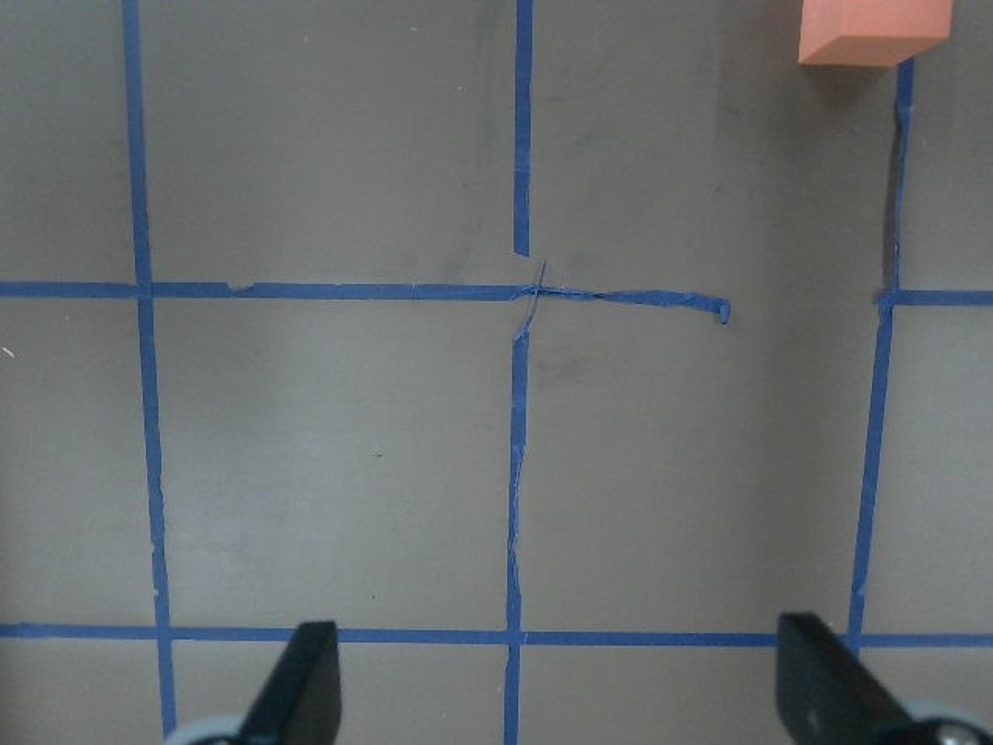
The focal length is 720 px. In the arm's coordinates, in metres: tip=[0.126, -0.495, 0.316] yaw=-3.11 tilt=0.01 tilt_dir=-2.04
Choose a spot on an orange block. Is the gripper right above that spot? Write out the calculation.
Orange block: pixel (843, 31)
Going straight down, the gripper lands at: (518, 417)
Gap right in the picture ≈ 0.180 m
Gap up in the picture ≈ 0.219 m
Picture right, in the arm's axes = (cos(yaw), sin(yaw)) = (cos(-3.11), sin(-3.11)) = (-1.000, -0.032)
Picture up, in the arm's axes = (-sin(yaw), cos(yaw)) = (0.032, -1.000)
Move = gap right * picture right + gap up * picture up = 0.180 * (-1.000, -0.032) + 0.219 * (0.032, -1.000) = (-0.173, -0.225) m
Goal = tip + move = (0.126, -0.495) + (-0.173, -0.225) = (-0.047, -0.720) m
Distance to move = sqrt((-0.173)^2 + (-0.225)^2) = 0.284 m
Lined up (within 0.02 m)? 0.284 >= 0.02, so no
